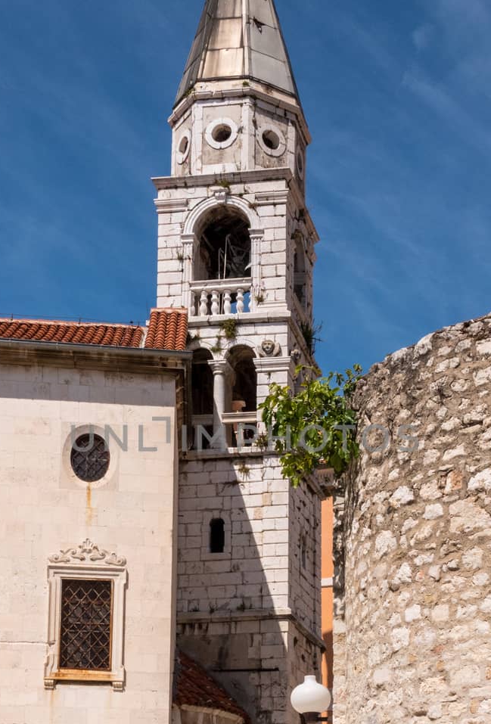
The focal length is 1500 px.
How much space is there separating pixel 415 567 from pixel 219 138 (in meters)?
27.6

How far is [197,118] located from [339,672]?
2704cm

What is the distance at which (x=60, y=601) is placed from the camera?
2269cm

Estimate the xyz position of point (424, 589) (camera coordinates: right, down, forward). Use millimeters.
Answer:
(1153, 1463, 9600)

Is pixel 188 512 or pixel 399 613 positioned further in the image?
pixel 188 512

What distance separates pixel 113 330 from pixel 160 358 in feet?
6.63

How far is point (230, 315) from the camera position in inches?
1354

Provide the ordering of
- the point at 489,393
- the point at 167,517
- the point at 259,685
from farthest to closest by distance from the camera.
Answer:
the point at 259,685 → the point at 167,517 → the point at 489,393

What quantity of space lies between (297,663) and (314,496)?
4.63 m

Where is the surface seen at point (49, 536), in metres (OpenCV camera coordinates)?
(-3.02, 2.69, 23.01)

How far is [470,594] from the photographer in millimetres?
9242

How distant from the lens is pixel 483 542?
9226mm

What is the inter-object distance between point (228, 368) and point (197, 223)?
3.90 meters

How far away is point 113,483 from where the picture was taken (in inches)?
922

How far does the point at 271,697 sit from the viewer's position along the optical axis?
30.4 metres

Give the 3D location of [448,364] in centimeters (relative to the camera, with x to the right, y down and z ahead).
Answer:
(132, 2, 979)

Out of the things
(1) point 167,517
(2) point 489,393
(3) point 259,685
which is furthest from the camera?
(3) point 259,685

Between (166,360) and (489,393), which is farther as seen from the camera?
(166,360)

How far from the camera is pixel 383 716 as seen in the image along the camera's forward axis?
987cm

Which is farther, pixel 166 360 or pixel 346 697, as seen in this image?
pixel 166 360

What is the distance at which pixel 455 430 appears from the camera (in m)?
9.60

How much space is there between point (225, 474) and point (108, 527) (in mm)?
9836

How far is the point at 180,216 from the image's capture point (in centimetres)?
3561
